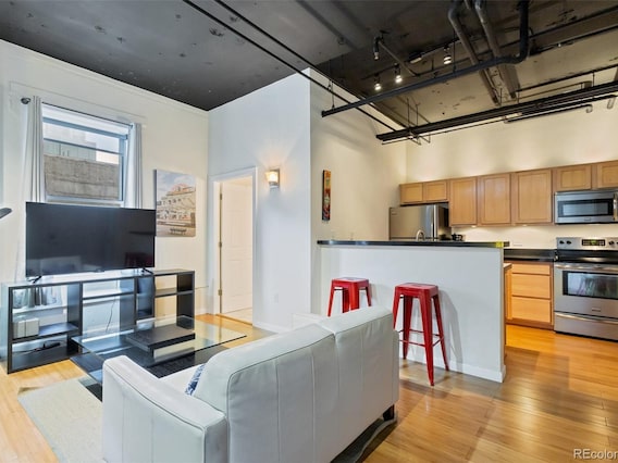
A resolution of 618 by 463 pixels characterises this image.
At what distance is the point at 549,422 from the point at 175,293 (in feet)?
12.9

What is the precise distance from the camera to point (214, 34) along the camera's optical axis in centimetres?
328

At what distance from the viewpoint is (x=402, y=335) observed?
3453 mm

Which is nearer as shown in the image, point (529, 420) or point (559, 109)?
point (529, 420)

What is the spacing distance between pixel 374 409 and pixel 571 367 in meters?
2.49

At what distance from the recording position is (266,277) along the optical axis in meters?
4.57

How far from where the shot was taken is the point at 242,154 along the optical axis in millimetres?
4896

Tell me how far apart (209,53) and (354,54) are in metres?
1.64

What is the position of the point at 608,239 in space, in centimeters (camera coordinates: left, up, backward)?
(-413, -11, -469)

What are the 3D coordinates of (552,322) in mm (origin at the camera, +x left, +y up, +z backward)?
(-3228, -1210, -4490)

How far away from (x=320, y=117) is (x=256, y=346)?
3551mm

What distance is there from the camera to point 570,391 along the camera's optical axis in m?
2.76

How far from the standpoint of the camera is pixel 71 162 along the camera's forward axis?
12.5ft

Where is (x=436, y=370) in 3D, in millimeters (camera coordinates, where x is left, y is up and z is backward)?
(-1214, -1324, -3172)

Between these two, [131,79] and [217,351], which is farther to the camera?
[131,79]

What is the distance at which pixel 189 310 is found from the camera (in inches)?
175

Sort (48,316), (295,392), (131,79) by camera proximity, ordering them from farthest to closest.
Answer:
1. (131,79)
2. (48,316)
3. (295,392)

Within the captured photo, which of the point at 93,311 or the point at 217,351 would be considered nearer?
the point at 217,351

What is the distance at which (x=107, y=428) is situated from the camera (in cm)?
147

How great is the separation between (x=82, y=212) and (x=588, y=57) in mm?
5930

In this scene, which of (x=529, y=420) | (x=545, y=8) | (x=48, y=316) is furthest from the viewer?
(x=48, y=316)

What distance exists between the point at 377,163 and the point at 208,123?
2.91m

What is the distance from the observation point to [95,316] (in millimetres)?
3966
